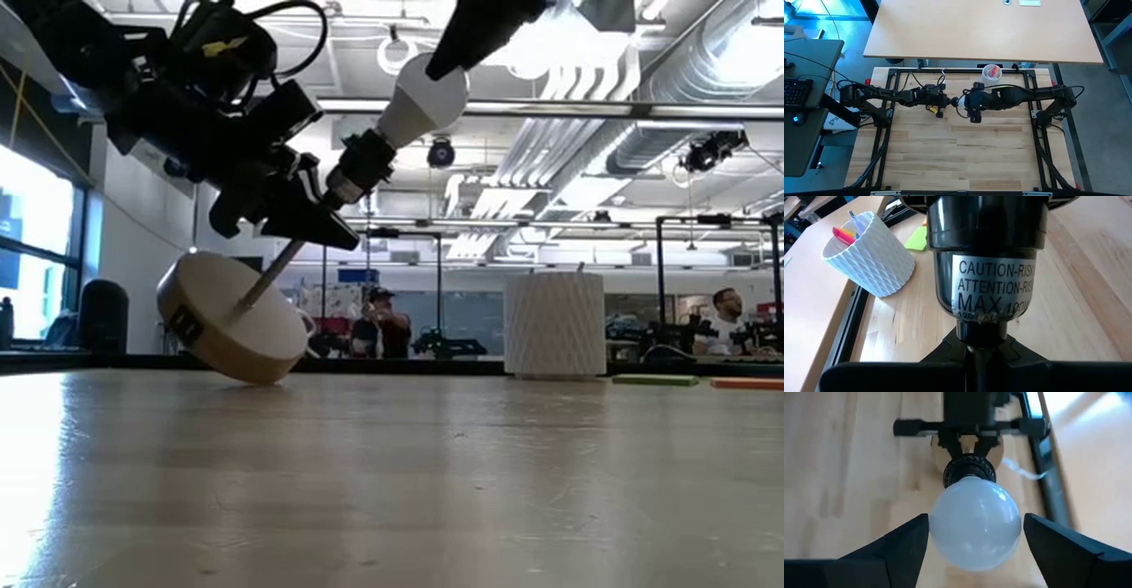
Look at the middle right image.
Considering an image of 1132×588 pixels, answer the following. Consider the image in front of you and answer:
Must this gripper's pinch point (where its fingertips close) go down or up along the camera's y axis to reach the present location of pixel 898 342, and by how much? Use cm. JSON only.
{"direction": "down", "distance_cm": 5.7}

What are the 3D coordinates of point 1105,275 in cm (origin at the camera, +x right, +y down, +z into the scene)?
(17.7, -2.4, 21.1)

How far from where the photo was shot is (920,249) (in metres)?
0.398

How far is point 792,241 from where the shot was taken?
8.356ft

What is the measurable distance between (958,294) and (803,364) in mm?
498

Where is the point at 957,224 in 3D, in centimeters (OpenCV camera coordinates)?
(-0.1, -2.4, 6.0)

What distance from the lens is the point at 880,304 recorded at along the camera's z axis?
1.179 ft

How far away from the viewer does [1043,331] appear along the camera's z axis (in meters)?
0.206

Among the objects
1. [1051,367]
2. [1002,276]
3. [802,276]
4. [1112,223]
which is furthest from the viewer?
[802,276]

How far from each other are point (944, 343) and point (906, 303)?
0.901 feet

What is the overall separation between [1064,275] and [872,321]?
33.8 centimetres

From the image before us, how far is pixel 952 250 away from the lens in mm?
63

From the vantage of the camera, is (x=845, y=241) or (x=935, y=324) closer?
(x=935, y=324)

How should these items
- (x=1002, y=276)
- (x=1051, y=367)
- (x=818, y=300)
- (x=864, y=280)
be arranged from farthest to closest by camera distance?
1. (x=818, y=300)
2. (x=864, y=280)
3. (x=1002, y=276)
4. (x=1051, y=367)

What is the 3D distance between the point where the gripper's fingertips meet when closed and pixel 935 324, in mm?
174

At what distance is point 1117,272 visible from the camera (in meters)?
0.207

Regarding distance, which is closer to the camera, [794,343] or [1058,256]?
[1058,256]

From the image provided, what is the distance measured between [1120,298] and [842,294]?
59.4 centimetres

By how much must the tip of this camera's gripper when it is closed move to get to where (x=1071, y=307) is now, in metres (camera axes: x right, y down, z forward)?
(0.123, -0.005, 0.098)

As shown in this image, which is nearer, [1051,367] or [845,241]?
[1051,367]

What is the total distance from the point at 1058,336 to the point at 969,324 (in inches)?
6.73

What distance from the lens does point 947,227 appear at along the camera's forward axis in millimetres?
62

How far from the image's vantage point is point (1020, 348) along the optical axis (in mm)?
67

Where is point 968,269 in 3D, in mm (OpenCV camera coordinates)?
(3, -9, 62)

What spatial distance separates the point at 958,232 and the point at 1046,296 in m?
0.203

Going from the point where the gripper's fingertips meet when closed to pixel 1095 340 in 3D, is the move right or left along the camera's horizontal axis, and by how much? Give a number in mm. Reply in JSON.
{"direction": "right", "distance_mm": 131}

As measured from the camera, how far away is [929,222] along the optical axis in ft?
0.233
